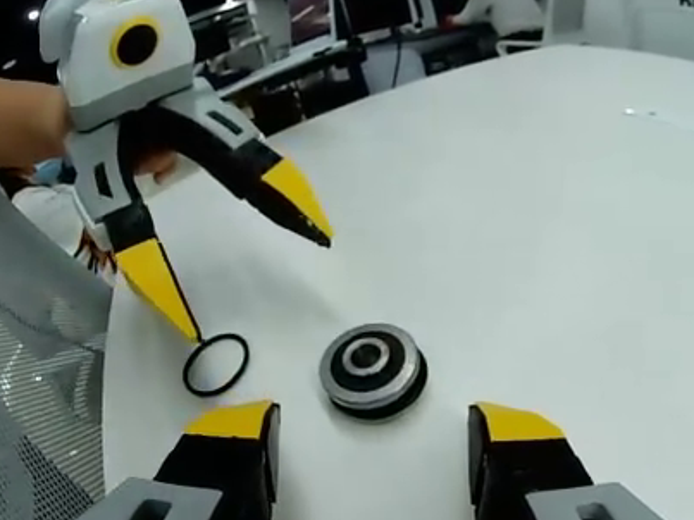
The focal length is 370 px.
the spot at pixel (x=465, y=30) vs the spot at pixel (x=520, y=169) closest = spot at pixel (x=520, y=169)
more distant: the spot at pixel (x=281, y=207) or the spot at pixel (x=317, y=508) = spot at pixel (x=281, y=207)
the spot at pixel (x=512, y=126) depth (millimetres) = 348
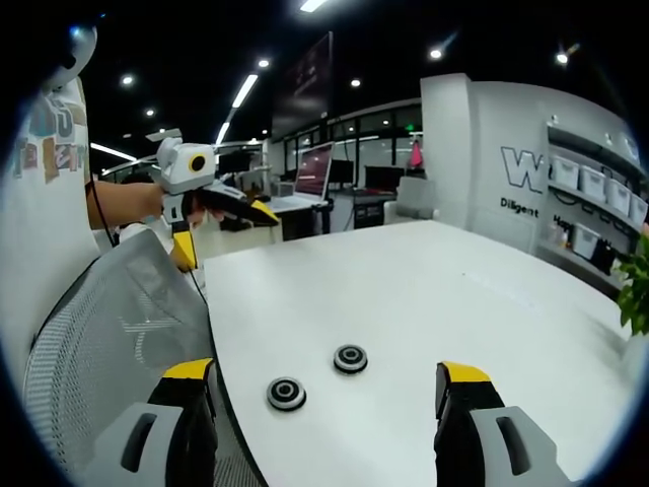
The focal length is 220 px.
the spot at pixel (x=187, y=244) vs the spot at pixel (x=429, y=314) closest = spot at pixel (x=187, y=244)
more distant: the spot at pixel (x=316, y=372) or the spot at pixel (x=467, y=197) = spot at pixel (x=467, y=197)
the spot at pixel (x=273, y=159) depth (millimetres) = 4537
